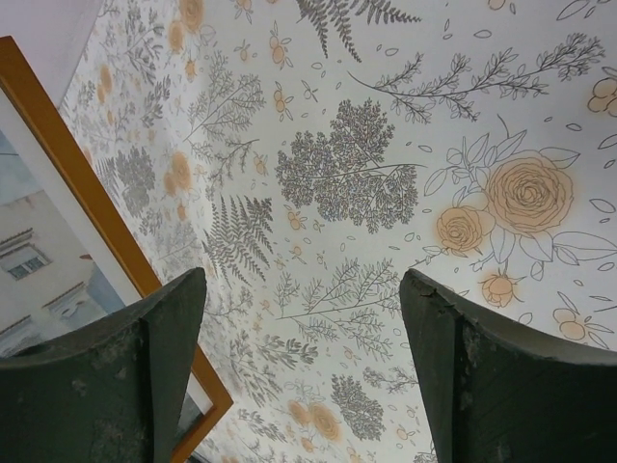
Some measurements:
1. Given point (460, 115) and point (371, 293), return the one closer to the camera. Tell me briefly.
Between point (371, 293) and point (460, 115), the nearer to the camera turns out to be point (460, 115).
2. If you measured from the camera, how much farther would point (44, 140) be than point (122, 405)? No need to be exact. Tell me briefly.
The distance from the camera to point (44, 140) exceeds that to point (122, 405) by 18 centimetres.
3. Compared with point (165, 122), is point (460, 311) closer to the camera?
yes
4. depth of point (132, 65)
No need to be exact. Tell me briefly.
The camera is separated from point (132, 65) by 46 centimetres.
